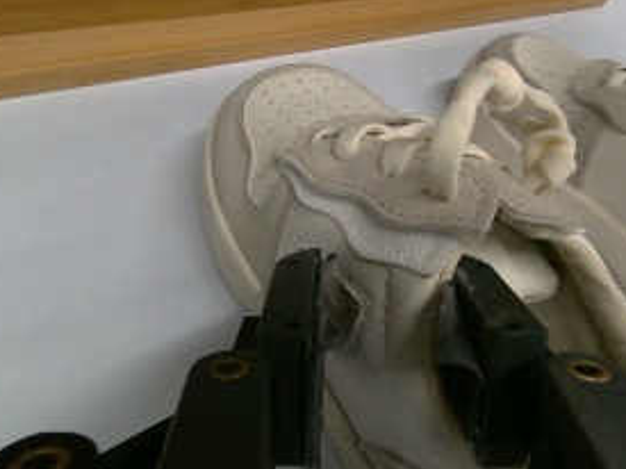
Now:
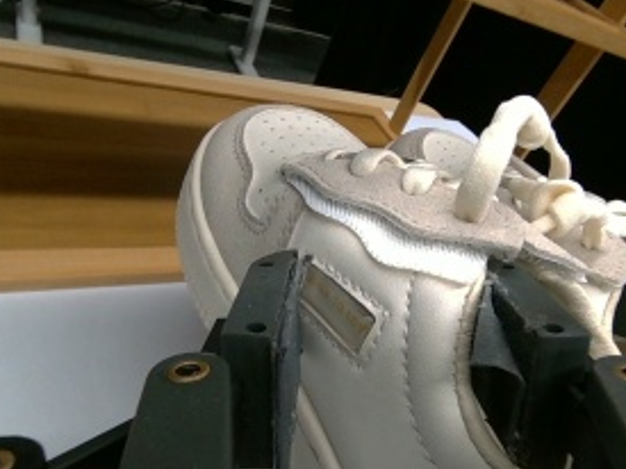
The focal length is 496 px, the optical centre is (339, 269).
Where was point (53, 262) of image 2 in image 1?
[68, 48]
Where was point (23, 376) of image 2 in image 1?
[78, 193]
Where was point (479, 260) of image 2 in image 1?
moved
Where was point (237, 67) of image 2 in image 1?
out of view
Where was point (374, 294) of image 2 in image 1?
moved
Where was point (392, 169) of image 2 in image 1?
moved
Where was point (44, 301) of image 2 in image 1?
[73, 102]
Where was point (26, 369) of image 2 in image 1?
[78, 185]
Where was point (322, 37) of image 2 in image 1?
out of view
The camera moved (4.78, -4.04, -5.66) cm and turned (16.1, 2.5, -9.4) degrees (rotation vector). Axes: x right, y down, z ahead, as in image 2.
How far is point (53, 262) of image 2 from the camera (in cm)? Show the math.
In image 1: (68, 48)
Lens distortion: small
With the camera's turn undone = (68, 48) rotated by (-16.1, -2.5, 9.4) degrees = (92, 158)
Shift in y = 158 − 262 = -104 px
Pixels from centre = 158 − 269 = -111 px
Depth = (focal length × move down − pixels from centre × move ahead) ÷ shift = (496 × (-4.04) − (-111) × (-5.66)) ÷ (-104) = (-2003.84 − 628.26) ÷ (-104) = -2632.1 ÷ (-104) = 25.3 cm
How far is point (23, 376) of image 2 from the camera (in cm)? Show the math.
In image 1: (78, 193)
Lens distortion: small
With the camera's turn undone = (78, 193) rotated by (-16.1, -2.5, 9.4) degrees = (59, 289)
Shift in y = 289 − 376 = -87 px
Pixels from centre = 289 − 269 = 20 px
Depth = (focal length × move down − pixels from centre × move ahead) ÷ shift = (496 × (-4.04) − 20 × (-5.66)) ÷ (-87) = (-2003.84 − (-113.2)) ÷ (-87) = -1890.64 ÷ (-87) = 21.7 cm
